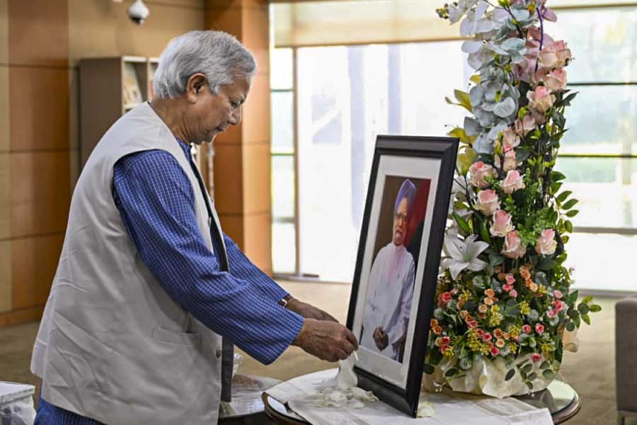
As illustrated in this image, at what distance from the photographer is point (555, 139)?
7.86ft

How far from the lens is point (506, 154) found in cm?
233

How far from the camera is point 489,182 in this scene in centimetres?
233

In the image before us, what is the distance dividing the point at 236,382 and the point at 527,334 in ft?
4.45

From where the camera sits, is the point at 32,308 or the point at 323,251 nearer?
the point at 32,308

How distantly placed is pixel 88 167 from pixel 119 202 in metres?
0.15

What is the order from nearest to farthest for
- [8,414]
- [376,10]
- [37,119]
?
[8,414] < [37,119] < [376,10]

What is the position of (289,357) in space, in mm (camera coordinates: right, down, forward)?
(-206, 1015, 6820)

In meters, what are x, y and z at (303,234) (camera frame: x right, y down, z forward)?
(-0.16, 0.23, 10.32)

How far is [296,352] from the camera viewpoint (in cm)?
702

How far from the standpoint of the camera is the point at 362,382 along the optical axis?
2.35 m

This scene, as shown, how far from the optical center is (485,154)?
7.81 feet

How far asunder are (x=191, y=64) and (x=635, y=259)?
7.52 m

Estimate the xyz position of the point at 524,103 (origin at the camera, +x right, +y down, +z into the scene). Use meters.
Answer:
(0.50, -0.27, 2.39)

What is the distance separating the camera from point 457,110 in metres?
9.53

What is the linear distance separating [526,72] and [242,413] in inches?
51.6

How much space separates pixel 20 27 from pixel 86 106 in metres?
0.88

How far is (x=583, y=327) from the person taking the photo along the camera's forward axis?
776 centimetres

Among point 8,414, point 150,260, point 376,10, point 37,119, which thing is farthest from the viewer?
point 376,10

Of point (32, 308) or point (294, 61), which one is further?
point (294, 61)

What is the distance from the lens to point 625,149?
905 cm

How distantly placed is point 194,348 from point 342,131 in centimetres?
783

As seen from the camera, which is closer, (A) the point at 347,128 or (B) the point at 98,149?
(B) the point at 98,149
